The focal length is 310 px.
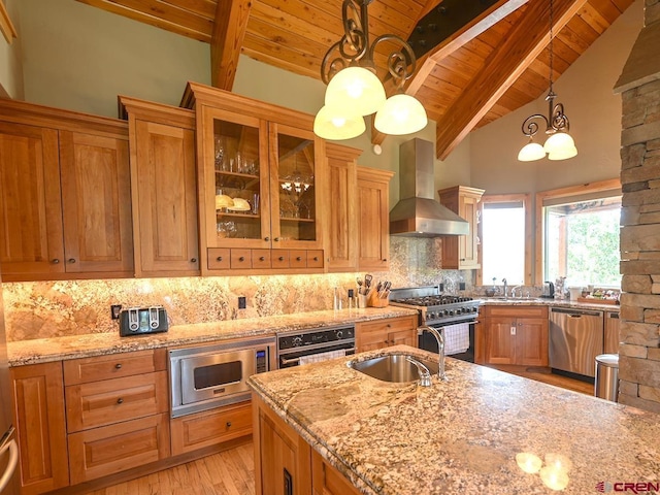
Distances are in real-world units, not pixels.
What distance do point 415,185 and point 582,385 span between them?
3050 mm

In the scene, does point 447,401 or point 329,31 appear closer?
point 447,401

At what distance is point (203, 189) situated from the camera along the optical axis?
2.38 meters

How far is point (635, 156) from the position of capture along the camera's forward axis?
173 cm

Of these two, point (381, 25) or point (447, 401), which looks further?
point (381, 25)

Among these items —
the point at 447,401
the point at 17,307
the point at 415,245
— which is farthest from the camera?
the point at 415,245

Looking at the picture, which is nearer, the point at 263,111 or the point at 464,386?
the point at 464,386

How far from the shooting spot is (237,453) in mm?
2336

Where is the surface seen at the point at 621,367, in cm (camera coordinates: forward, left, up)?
(179, -170, -70)

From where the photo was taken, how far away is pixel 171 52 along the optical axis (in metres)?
2.70

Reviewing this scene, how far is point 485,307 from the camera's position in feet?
13.4

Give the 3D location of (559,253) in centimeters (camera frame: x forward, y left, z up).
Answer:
(438, -328, -8)

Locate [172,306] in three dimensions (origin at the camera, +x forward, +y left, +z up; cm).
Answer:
(262, 135, -51)

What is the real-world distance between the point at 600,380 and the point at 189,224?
11.4 feet

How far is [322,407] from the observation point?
3.61ft

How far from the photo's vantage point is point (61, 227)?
2031mm

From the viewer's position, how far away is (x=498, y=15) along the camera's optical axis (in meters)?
2.55

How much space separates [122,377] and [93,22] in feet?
8.87

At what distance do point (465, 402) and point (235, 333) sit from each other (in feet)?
5.60

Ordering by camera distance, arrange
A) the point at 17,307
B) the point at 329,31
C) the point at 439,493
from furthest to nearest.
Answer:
the point at 329,31
the point at 17,307
the point at 439,493

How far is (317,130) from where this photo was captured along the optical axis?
154 centimetres

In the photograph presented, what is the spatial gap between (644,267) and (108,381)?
10.5 ft

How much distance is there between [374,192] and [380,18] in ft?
5.62
